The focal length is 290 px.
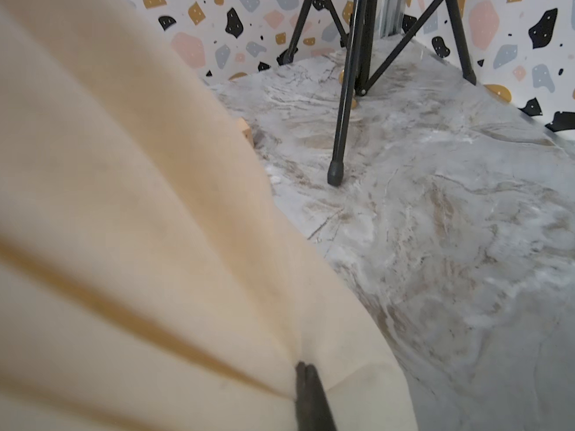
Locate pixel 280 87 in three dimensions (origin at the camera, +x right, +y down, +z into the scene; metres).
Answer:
(-0.012, -0.198, 0.486)

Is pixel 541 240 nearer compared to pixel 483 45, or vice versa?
pixel 541 240

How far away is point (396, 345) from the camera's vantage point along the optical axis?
0.234 m

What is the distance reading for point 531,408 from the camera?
20.1 centimetres

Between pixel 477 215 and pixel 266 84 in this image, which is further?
pixel 266 84

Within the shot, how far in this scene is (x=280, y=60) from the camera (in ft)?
1.945

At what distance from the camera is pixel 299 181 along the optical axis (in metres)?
0.353

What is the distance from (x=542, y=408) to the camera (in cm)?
20.1

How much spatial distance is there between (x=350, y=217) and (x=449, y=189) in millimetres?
119

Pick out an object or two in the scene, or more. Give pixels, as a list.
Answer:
- soil bag (64, 225)

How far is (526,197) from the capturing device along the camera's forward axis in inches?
12.14

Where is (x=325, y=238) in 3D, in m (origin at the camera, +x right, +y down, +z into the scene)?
(0.039, 0.022, 0.301)

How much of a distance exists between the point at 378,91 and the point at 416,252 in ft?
0.903

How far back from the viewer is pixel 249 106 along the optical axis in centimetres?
45.8

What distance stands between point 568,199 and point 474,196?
3.69 inches

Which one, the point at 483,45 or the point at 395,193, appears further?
the point at 483,45

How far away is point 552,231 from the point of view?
0.281 meters

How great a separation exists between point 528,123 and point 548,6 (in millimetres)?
131
